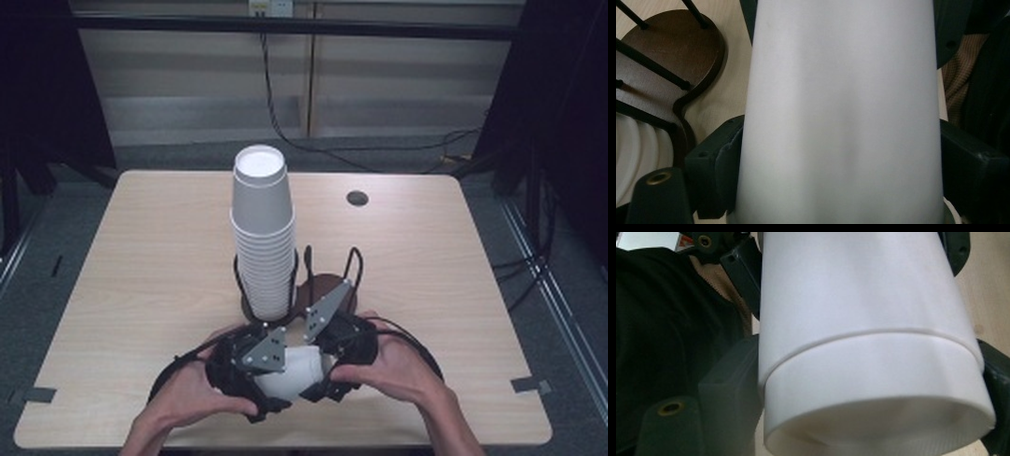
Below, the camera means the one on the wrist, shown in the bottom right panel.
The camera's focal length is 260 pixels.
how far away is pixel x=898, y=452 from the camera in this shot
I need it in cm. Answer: Roughly 8.5 cm.
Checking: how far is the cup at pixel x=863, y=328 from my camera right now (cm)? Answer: 5.5 cm, roughly.
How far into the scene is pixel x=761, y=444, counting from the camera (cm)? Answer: Approximately 17.7 cm.
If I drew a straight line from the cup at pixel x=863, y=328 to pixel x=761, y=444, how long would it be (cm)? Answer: Close to 14.7 cm.
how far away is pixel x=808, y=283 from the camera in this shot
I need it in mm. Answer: Estimated at 64 mm.
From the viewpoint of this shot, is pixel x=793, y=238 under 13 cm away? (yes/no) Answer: yes
